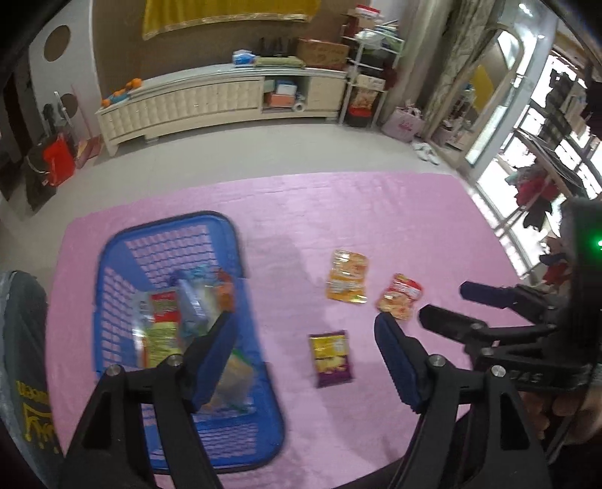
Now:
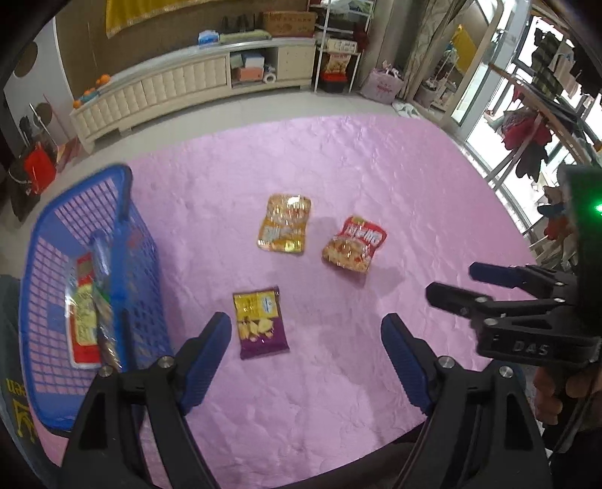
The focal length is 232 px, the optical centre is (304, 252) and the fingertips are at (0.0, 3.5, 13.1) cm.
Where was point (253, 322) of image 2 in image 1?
[328, 359]
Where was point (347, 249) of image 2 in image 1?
[395, 302]
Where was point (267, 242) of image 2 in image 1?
[334, 292]
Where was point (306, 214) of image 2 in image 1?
[363, 270]
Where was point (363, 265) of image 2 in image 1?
[405, 314]
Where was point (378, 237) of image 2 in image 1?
[417, 292]
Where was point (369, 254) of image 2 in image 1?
[410, 306]
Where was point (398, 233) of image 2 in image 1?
[430, 288]
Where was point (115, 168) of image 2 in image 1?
[210, 217]
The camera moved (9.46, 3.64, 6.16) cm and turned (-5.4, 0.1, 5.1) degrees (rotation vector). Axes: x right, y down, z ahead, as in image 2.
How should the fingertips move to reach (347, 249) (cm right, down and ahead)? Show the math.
Same point in image 1: (395, 302)
Lens distortion: too large to triangulate
Estimated depth ≈ 28.2 cm
Right of the camera = (x - centre x) × depth / focal length = (347 - 304) × 28.2 / 232 = 5.2 cm
Down from the camera = (y - centre y) × depth / focal length = (249 - 252) × 28.2 / 232 = -0.4 cm
From the fingertips = (right, down, depth) - fingertips = (5.2, -0.4, 28.2) - (0.0, 3.5, 13.1) = (5.2, -3.9, 15.1) cm
Between the fingers? no
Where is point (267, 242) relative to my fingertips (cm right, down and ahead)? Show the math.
Same point in image 1: (334, 292)
Lens distortion: small
Corrected for the turn = (334, 292) rotated by (5.4, -0.1, -5.1) degrees = (336, 267)
Shift in x = 336 - 267 = 69 px
Pixels from centre = 336 - 304 = 32 px
Depth = (focal length × move right - pixels from centre × move ahead) / shift = (232 × 9.46 - 32 × 6.16) / 69 = (2194.72 - 197.12) / 69 = 1997.6 / 69 = 29.0 cm
Right of the camera = (x - centre x) × depth / focal length = (267 - 304) × 29.0 / 232 = -4.6 cm
Down from the camera = (y - centre y) × depth / focal length = (242 - 252) × 29.0 / 232 = -1.2 cm
From the fingertips = (right, down, depth) - fingertips = (-4.6, -1.2, 29.0) - (0.0, 3.5, 13.1) = (-4.6, -4.7, 15.9) cm
Between the fingers? no
